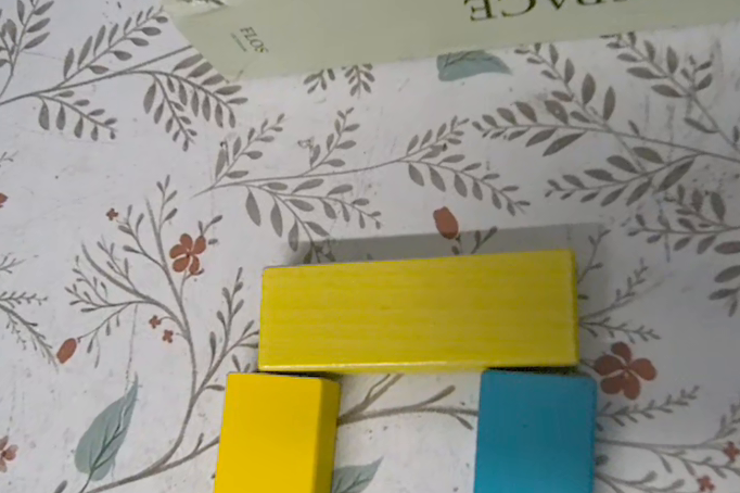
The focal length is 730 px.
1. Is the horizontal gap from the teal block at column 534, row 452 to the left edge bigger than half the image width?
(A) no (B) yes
B
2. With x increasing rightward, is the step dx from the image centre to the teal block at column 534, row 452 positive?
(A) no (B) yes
B
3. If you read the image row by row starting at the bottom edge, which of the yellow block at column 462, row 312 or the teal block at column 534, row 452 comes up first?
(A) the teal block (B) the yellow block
A
